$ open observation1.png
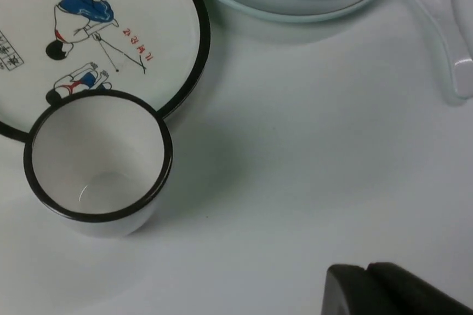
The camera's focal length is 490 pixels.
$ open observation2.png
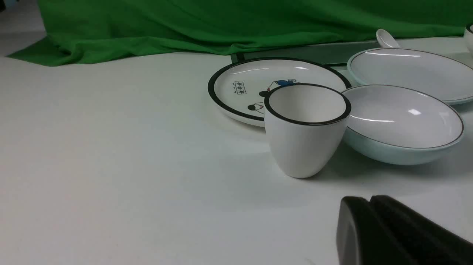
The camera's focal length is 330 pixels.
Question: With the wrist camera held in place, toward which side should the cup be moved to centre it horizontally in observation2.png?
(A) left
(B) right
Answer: (A)

